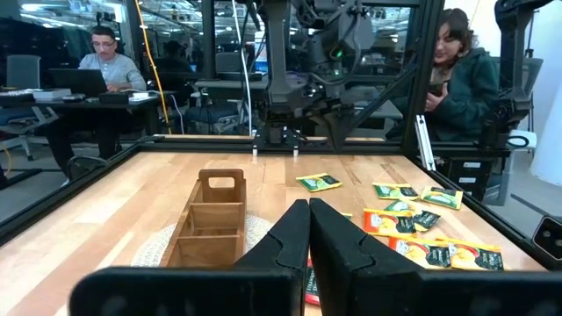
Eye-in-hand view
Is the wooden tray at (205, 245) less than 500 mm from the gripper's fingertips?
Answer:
Yes.
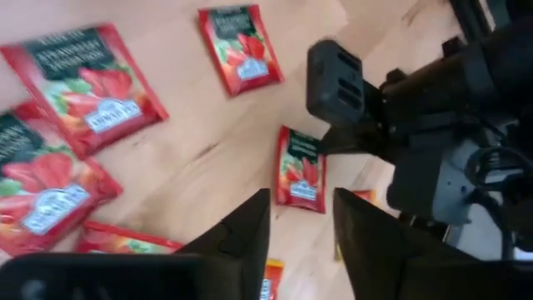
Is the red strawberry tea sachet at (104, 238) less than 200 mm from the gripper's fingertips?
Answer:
Yes.
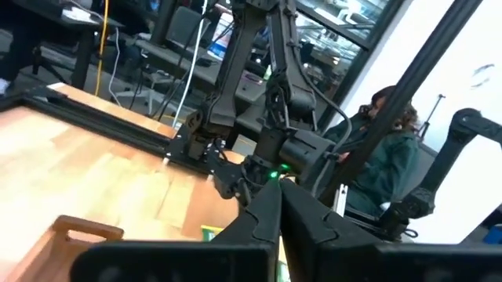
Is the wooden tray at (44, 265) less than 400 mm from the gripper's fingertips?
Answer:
Yes.
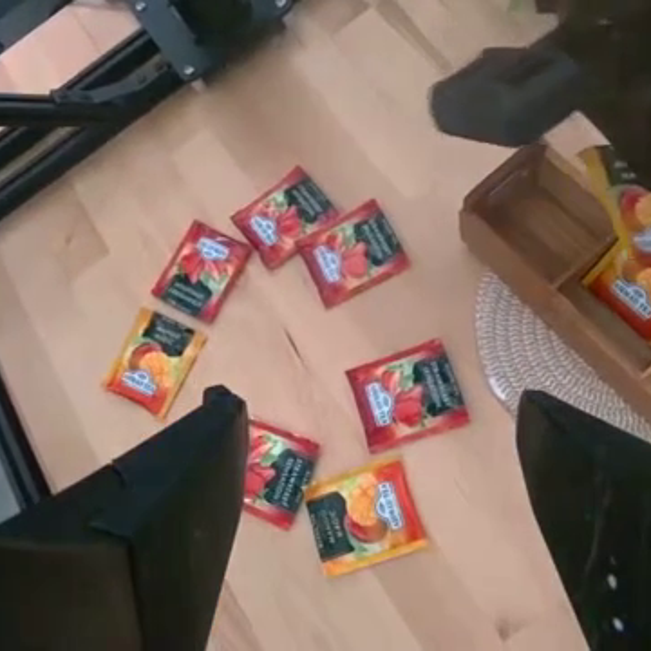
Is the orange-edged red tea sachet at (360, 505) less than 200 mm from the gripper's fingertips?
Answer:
No.
